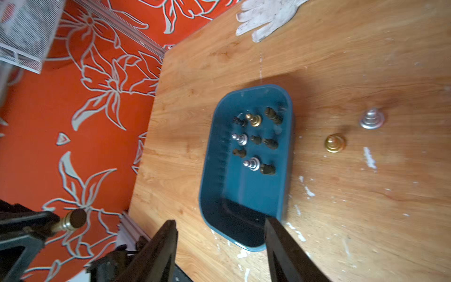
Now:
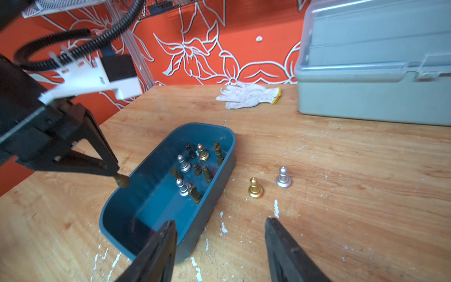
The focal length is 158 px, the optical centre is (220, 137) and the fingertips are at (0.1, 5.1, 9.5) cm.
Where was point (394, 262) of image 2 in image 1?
out of view
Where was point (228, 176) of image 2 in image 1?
[293, 136]
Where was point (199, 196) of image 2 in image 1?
[270, 168]
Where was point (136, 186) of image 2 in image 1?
[210, 175]
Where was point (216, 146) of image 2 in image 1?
[269, 112]
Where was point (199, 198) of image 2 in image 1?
[271, 170]
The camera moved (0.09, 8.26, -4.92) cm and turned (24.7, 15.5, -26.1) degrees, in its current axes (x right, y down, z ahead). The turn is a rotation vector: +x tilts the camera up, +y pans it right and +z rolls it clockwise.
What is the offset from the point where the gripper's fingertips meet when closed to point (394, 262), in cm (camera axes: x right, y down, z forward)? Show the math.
In image 1: out of view, so can't triangulate
Depth by eye ~ 18.4 cm
Right of the camera ~ 20.3 cm
Down from the camera ~ 13.6 cm
Offset = (right, down, depth) - fingertips = (20.3, 13.6, 18.4) - (0.1, 5.1, 9.5) = (20.2, 8.5, 8.9) cm
Would closing now pinch that exact spot? no
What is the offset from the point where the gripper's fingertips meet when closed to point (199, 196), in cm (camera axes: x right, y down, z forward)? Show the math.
In image 1: (270, 168)
Lens distortion: small
Corrected for the turn = (270, 168) rotated by (-24.7, -15.5, 26.1) degrees = (193, 260)
Disparity in y = 260 - 196 = 64 px
Pixels from centre = 260 - 137 = 123 px
Depth = (focal length * move down - pixels from centre * move ahead) / disparity = (158 * 8.26 - 123 * (-4.92)) / 64 = (1305.08 - (-605.16)) / 64 = 1910.24 / 64 = 29.8 cm
Right of the camera ~ -4.1 cm
Down from the camera ~ 10.4 cm
Offset = (right, down, depth) - fingertips = (-4.1, 10.4, 29.8) - (0.1, 5.1, 9.5) = (-4.2, 5.3, 20.3) cm
Would closing now pinch that exact spot? no
